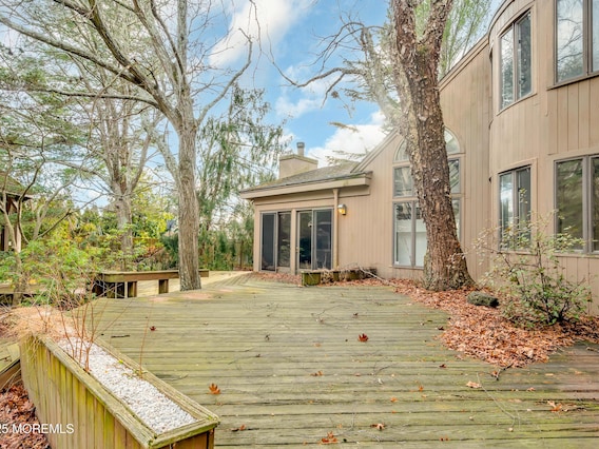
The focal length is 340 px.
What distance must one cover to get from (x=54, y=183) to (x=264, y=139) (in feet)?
28.6

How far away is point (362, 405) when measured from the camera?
226 centimetres

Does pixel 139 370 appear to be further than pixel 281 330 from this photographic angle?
No

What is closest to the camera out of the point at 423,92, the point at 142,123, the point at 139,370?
the point at 139,370

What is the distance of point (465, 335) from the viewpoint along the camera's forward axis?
3660mm

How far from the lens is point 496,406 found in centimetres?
223

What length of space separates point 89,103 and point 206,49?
4.38 m

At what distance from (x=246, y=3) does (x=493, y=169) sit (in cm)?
591

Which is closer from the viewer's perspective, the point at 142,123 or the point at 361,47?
the point at 361,47

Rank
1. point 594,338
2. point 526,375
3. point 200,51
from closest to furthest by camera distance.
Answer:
1. point 526,375
2. point 594,338
3. point 200,51

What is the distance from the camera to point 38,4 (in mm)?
6785

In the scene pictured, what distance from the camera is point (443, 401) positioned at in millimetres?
2305

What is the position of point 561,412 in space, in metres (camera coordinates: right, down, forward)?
(1.69, 1.21, 2.15)

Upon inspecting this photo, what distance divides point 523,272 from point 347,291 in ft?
10.8

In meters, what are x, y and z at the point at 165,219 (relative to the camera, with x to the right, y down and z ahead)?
(-4.85, -0.17, 12.41)

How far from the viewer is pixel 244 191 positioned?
12069mm

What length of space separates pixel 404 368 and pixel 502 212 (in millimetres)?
4750

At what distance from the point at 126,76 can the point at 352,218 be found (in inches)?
247

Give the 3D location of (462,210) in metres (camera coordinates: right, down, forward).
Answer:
(3.63, -0.32, 7.46)

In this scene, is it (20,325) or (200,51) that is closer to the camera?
(20,325)

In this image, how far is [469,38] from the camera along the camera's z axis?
532 inches

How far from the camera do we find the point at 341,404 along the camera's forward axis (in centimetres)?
228

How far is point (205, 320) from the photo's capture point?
4.44 metres
